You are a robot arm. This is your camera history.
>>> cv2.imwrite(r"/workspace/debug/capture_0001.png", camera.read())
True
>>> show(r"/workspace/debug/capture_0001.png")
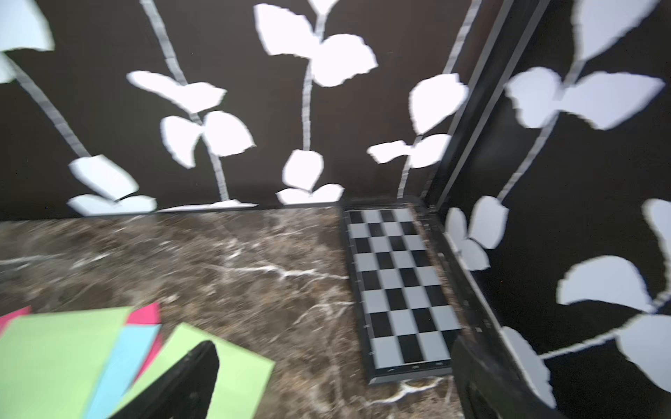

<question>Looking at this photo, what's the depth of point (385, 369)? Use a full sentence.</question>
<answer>In this image, the depth of point (385, 369) is roughly 29.3 cm.</answer>
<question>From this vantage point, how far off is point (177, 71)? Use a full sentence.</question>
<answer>Point (177, 71) appears at a camera distance of 32.2 cm.</answer>
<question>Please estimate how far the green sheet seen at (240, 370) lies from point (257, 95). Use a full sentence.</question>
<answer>The vector from the green sheet seen at (240, 370) to point (257, 95) has a length of 36.2 cm.</answer>
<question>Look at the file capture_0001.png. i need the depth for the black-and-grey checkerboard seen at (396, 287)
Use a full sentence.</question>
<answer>From the lens, the black-and-grey checkerboard seen at (396, 287) is about 36.5 cm away.</answer>
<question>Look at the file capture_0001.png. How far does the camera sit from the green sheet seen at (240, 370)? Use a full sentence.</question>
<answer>The range from the camera to the green sheet seen at (240, 370) is 30.3 cm.</answer>
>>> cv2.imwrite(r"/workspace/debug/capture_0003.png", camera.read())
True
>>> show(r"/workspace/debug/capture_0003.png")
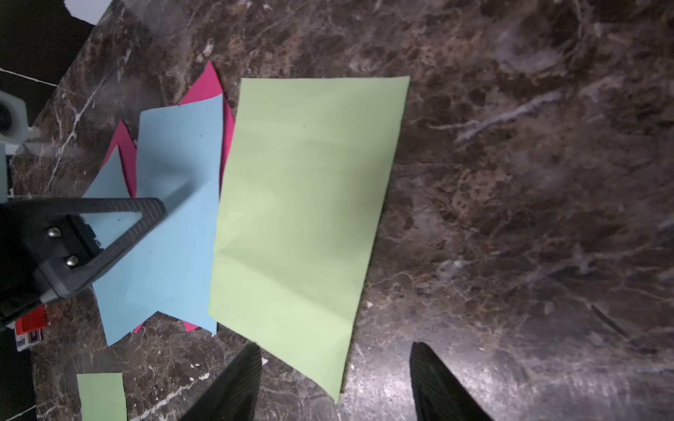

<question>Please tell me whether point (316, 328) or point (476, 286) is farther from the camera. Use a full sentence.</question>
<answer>Of point (316, 328) and point (476, 286), the one farther from the camera is point (316, 328).</answer>
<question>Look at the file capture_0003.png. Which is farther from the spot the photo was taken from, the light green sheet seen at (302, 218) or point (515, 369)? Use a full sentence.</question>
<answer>Of the light green sheet seen at (302, 218) and point (515, 369), the one farther from the camera is the light green sheet seen at (302, 218).</answer>
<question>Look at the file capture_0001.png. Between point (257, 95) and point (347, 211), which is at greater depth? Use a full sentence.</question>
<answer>Between point (347, 211) and point (257, 95), the one that lies farther from the camera is point (347, 211).</answer>
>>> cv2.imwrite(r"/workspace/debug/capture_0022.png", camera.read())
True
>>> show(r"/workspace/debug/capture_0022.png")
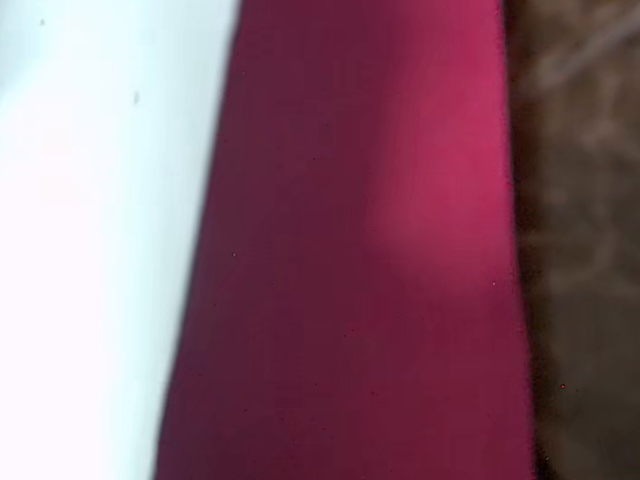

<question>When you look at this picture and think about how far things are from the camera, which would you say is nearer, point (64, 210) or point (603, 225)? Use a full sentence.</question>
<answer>Between point (64, 210) and point (603, 225), the one closer to the camera is point (603, 225).</answer>
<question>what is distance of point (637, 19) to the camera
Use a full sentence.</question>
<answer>The camera is separated from point (637, 19) by 5.7 cm.</answer>
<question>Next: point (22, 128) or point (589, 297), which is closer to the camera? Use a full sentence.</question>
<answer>Of point (22, 128) and point (589, 297), the one in front from the camera's view is point (589, 297).</answer>
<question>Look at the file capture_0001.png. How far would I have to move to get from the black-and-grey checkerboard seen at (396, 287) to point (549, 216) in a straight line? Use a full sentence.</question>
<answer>The segment joining the black-and-grey checkerboard seen at (396, 287) and point (549, 216) has a length of 24.2 cm.</answer>
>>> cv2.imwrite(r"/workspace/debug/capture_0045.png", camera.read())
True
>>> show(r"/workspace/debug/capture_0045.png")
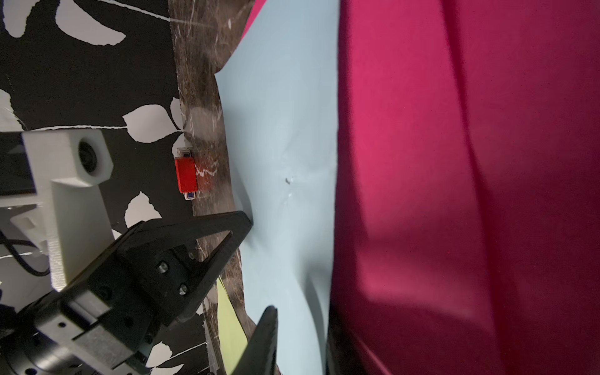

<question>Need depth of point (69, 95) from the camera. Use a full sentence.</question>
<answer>From the lens, point (69, 95) is about 38.3 cm away.</answer>
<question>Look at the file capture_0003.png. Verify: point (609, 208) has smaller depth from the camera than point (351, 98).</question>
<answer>Yes.</answer>
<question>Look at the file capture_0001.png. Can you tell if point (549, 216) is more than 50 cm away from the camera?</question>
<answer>No.</answer>
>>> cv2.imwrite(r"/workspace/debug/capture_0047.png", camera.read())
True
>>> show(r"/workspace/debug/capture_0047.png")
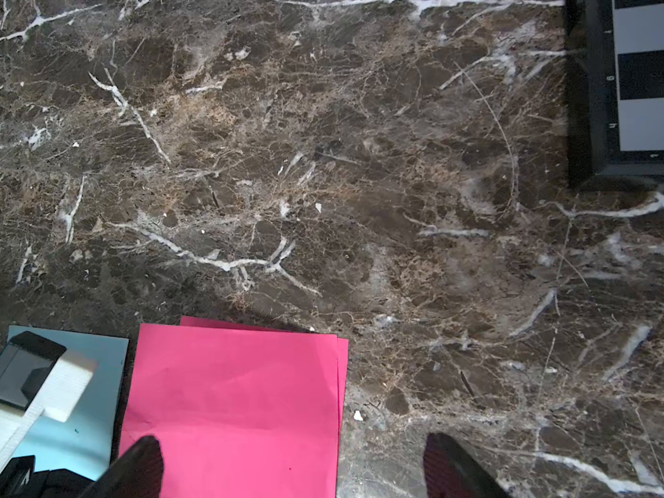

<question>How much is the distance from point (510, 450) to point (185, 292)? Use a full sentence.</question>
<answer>The straight-line distance between point (510, 450) and point (185, 292) is 27.0 cm.</answer>
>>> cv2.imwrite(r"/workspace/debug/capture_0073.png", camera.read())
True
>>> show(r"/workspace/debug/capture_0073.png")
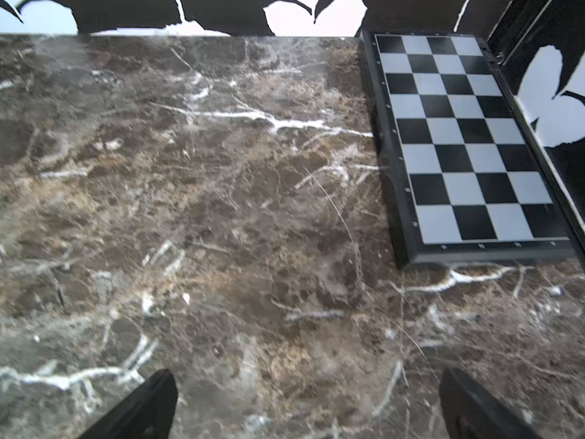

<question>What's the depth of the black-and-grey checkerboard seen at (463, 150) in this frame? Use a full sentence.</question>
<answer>The black-and-grey checkerboard seen at (463, 150) lies at roughly 25.5 cm from the camera.</answer>
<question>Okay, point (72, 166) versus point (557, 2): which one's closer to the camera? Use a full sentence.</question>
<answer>Of the two, point (72, 166) and point (557, 2), the one nearest the camera is point (72, 166).</answer>
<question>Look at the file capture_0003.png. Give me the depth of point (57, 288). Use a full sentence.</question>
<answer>Judging by eye, point (57, 288) is 14.7 cm from the camera.</answer>
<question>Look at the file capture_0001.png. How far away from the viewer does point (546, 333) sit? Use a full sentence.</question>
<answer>In camera coordinates, point (546, 333) has a depth of 35.4 cm.</answer>
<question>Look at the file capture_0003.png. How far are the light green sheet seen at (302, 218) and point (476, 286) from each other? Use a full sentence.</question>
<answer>The distance from the light green sheet seen at (302, 218) to point (476, 286) is 12.1 cm.</answer>
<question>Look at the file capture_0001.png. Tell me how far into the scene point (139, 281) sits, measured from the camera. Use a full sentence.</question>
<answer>From the lens, point (139, 281) is about 36.6 cm away.</answer>
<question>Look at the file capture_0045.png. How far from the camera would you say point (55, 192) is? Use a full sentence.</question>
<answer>Point (55, 192) lies at roughly 10.6 cm from the camera.</answer>
